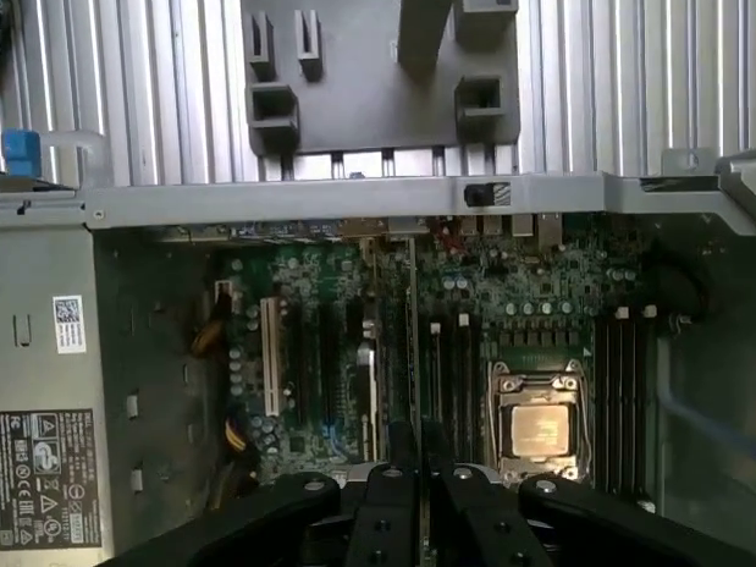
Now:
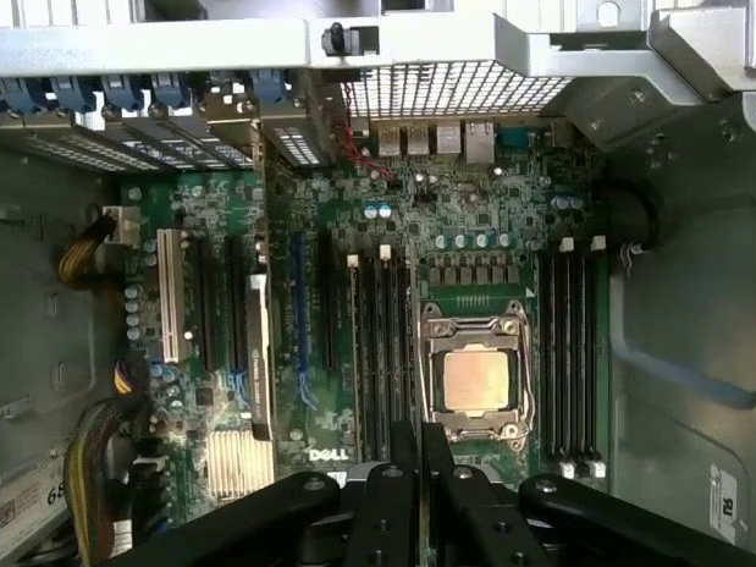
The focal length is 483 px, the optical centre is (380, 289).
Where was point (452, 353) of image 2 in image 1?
[519, 406]
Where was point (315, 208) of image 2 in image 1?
[398, 278]
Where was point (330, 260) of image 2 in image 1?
[410, 323]
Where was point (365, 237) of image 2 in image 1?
[442, 304]
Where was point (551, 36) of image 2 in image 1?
[641, 180]
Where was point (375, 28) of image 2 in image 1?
[507, 184]
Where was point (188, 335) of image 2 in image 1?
[287, 392]
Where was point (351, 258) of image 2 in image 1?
[434, 326]
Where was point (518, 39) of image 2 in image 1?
[617, 186]
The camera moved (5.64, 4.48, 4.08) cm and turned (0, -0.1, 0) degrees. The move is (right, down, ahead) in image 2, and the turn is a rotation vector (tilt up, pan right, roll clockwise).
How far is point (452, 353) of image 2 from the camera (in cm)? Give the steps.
Match in image 1: (519, 406)
Lens distortion: small
Without the rotation = (519, 406) rotated by (0, 0.1, 0) degrees = (520, 406)
Disparity in x = 520 - 452 = 68 px
Pixels from centre = 520 - 380 = 140 px
Depth = (focal length * move right - pixels from centre * move ahead) / disparity = (483 * 5.64 - 140 * 4.08) / 68 = (2724.12 - 571.2) / 68 = 2152.92 / 68 = 31.7 cm
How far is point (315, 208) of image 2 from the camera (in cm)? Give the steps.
Match in image 1: (398, 278)
Lens distortion: small
Without the rotation = (398, 278) rotated by (0, 0.1, 0) degrees = (399, 278)
Disparity in x = 399 - 315 = 84 px
Pixels from centre = 399 - 380 = 19 px
Depth = (focal length * move right - pixels from centre * move ahead) / disparity = (483 * 5.64 - 19 * 4.08) / 84 = (2724.12 - 77.52) / 84 = 2646.6 / 84 = 31.5 cm
